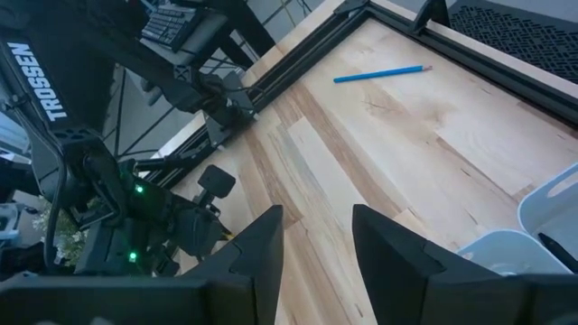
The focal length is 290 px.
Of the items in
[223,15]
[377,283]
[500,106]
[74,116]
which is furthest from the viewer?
[223,15]

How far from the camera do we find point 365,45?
56.2 centimetres

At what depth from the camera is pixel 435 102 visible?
0.420 meters

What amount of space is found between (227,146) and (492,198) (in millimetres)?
499

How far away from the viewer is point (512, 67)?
36.8 centimetres

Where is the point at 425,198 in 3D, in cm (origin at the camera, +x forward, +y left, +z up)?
(36.6, -17.0, -4.3)

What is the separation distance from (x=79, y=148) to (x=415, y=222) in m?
0.393

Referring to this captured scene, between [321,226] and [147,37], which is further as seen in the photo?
[147,37]

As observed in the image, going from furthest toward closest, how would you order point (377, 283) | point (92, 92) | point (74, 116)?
point (92, 92) → point (74, 116) → point (377, 283)

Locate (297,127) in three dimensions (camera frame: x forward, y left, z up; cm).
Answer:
(55.7, -1.5, 6.8)

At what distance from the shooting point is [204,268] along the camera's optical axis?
0.203 feet

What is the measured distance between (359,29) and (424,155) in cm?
33.3

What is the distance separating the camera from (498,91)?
0.377 meters

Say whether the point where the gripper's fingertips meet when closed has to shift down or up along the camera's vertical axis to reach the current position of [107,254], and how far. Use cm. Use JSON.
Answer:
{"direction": "down", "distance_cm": 7.9}

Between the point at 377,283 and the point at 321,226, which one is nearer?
the point at 377,283

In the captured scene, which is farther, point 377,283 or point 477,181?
point 477,181

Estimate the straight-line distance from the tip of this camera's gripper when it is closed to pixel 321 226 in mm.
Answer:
330

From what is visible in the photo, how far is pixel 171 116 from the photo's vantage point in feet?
9.708

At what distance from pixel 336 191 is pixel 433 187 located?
135 millimetres

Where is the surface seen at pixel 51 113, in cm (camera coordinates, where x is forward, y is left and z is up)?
(31.3, 25.6, 5.4)

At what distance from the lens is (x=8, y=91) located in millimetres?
310

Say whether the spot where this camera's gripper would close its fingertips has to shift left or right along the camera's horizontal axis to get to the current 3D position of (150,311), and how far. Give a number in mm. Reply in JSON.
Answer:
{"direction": "left", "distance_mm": 28}

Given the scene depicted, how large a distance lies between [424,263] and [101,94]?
4.688m

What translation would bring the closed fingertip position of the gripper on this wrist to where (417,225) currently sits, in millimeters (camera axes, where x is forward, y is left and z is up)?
(246, -145, -56)

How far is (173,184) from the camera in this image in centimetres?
69.8

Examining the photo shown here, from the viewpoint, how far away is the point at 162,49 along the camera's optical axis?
101.6 cm

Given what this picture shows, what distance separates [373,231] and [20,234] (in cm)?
334.3
